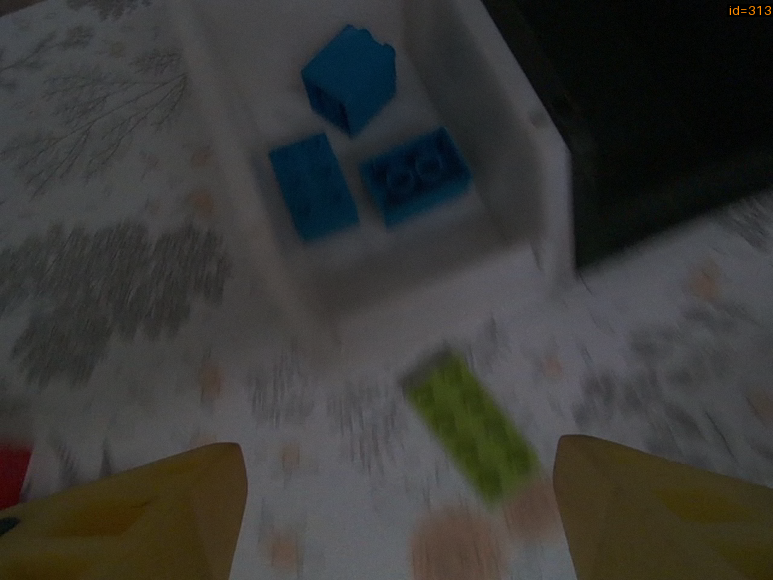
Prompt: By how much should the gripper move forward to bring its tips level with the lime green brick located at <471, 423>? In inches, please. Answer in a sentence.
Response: Measured along the approach axis, the fingertips are short of the lime green brick located at <471, 423> by 3.8 inches.

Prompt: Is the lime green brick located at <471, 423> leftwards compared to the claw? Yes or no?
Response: no

